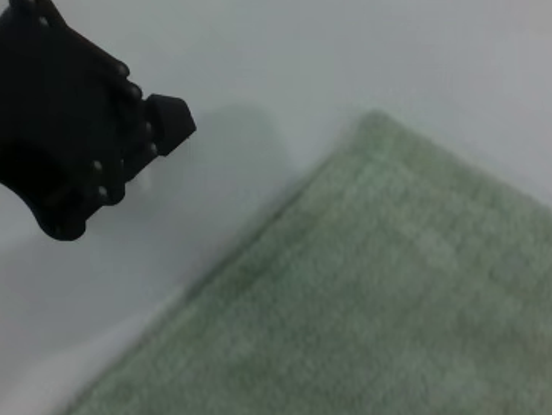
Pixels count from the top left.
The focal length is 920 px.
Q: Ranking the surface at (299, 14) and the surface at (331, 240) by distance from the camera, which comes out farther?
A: The surface at (299, 14).
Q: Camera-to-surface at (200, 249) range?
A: Around 42.9 cm.
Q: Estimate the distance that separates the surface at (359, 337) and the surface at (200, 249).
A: Around 8.5 cm.
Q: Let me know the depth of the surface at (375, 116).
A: Around 45.2 cm.
